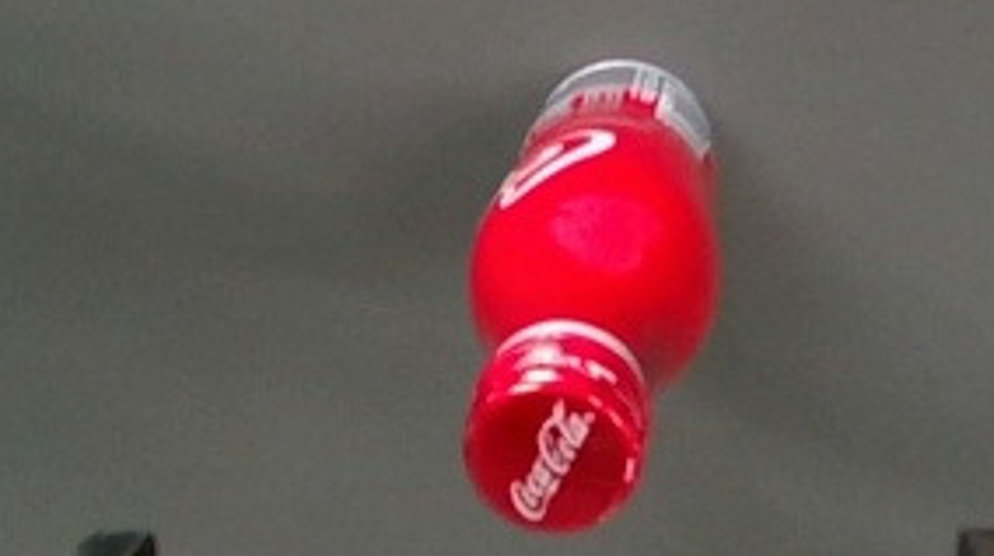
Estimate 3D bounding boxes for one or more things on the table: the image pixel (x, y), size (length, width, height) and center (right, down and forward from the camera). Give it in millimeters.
1. red Coca-Cola bottle: [596, 257], [56, 48, 161], [24, -9, 306] mm

